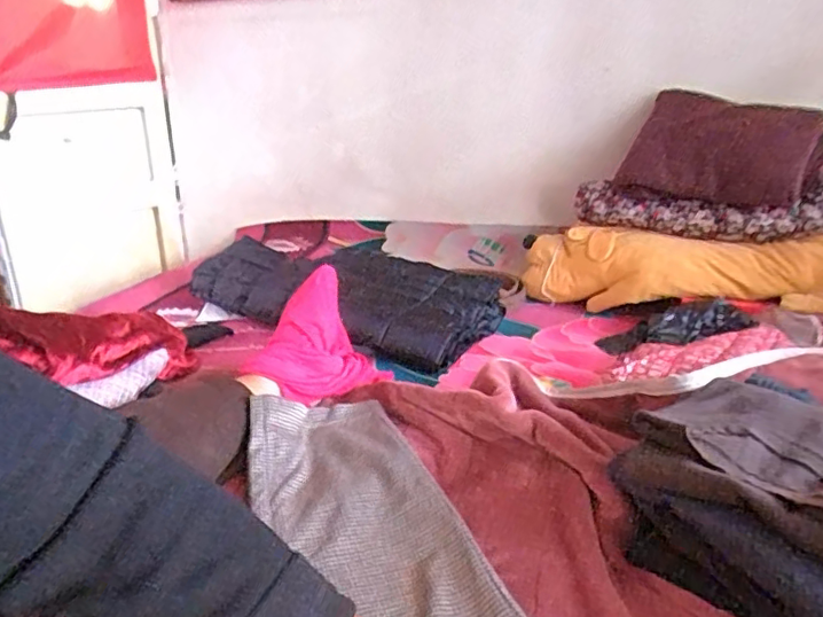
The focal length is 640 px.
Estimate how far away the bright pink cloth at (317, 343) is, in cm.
94.4
